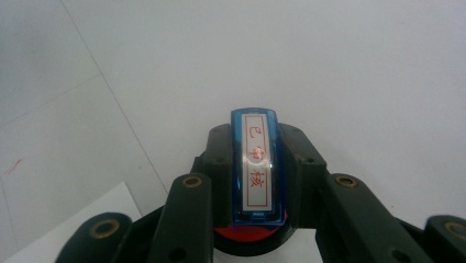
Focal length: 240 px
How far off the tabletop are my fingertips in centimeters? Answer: 4.8
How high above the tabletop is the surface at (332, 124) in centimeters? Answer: 0.0
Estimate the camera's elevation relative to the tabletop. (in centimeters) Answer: 15.4
